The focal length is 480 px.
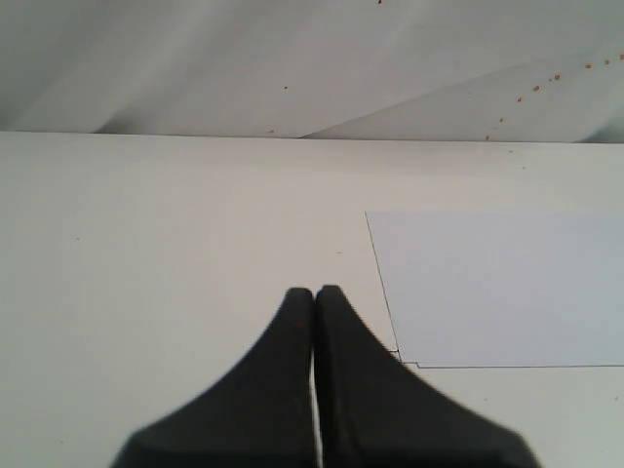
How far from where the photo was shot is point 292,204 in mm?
548

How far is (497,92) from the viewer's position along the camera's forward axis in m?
0.698

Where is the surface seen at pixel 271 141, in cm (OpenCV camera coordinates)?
(-5.6, -10.3, 70.1)

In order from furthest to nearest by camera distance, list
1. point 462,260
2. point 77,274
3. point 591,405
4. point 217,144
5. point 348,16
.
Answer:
point 217,144, point 348,16, point 462,260, point 77,274, point 591,405

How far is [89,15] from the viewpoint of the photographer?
61.4 centimetres

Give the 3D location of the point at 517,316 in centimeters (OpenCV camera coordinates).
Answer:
(17.4, 8.7, 40.7)

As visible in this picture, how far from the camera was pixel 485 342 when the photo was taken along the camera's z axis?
0.381 meters

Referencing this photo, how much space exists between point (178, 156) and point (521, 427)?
19.84 inches

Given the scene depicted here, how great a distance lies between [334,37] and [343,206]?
0.242m

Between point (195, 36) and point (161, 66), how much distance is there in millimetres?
66

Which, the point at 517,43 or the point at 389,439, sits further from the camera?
the point at 517,43

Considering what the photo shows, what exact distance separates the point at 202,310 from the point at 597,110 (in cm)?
65.5

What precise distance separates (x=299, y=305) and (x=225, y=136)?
64.8 cm

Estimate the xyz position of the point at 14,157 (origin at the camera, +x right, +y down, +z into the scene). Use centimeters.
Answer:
(-38.2, -7.1, 62.7)

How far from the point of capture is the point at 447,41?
25.52 inches

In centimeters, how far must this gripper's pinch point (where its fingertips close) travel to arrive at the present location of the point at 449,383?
26.4

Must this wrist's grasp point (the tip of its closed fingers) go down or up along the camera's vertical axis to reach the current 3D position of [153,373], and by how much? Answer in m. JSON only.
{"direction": "down", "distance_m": 0.083}

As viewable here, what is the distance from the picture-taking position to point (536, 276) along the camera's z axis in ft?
1.488

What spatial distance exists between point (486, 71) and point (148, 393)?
0.591 metres

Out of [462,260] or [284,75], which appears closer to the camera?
[462,260]

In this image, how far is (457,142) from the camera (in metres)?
0.725

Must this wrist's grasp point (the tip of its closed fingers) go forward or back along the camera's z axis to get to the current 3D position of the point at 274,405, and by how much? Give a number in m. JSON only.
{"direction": "back", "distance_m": 0.054}

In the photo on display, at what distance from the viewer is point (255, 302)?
1.340ft

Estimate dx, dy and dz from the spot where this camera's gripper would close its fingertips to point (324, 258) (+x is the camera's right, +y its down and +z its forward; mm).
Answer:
(12, 13, 342)

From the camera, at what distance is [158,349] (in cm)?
36.3

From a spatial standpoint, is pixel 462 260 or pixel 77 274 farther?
pixel 462 260

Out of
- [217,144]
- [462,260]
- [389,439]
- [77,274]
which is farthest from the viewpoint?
[217,144]
